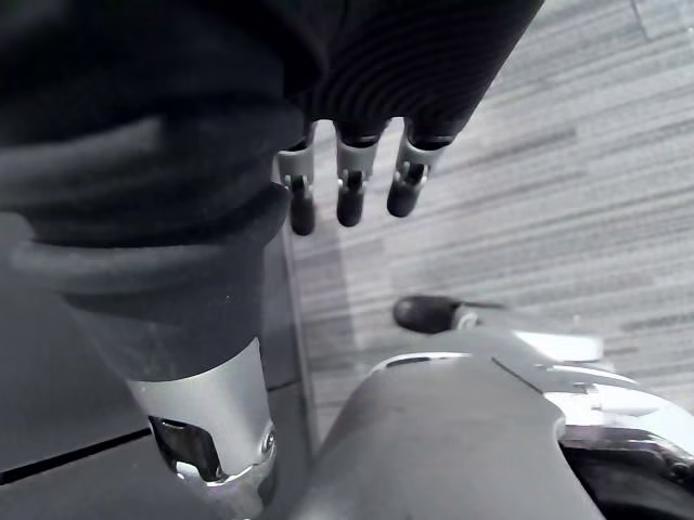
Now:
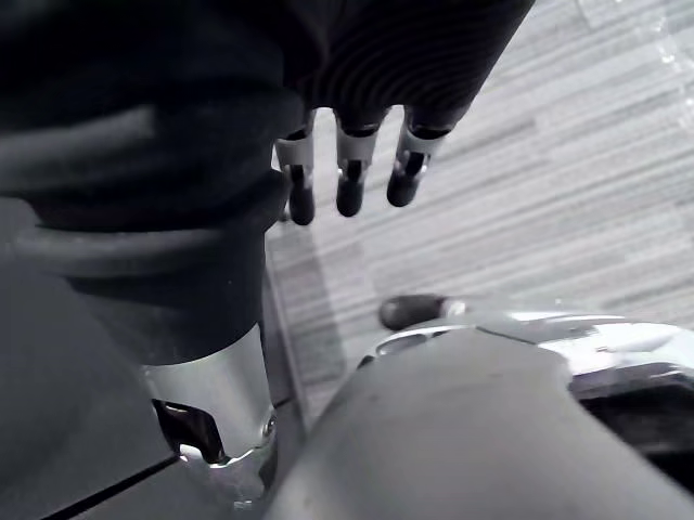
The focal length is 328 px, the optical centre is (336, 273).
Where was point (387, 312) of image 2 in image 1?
[401, 311]
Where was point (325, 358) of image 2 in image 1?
[337, 347]
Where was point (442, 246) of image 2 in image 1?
[464, 250]
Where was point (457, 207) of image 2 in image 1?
[483, 212]
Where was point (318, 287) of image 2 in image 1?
[337, 278]
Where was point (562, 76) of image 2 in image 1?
[610, 85]
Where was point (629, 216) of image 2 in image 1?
[663, 238]
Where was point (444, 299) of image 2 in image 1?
[458, 304]
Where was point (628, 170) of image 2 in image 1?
[668, 190]
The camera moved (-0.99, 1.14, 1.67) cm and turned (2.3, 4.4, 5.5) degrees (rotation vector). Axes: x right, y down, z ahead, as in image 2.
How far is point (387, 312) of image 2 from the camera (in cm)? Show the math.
Match in image 1: (401, 311)
Lens distortion: small
Without the rotation = (401, 311) rotated by (-2.3, -4.4, -5.5) degrees = (379, 319)
Parallax in x = 379 - 387 = -8 px, too small to triangulate
Depth ≈ 55.7 cm
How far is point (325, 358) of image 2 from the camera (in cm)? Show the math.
Match in image 1: (337, 347)
Lens distortion: small
Without the rotation = (337, 347) rotated by (-2.3, -4.4, -5.5) degrees = (320, 362)
Parallax in x = 320 - 325 = -5 px, too small to triangulate
Depth ≈ 59.7 cm
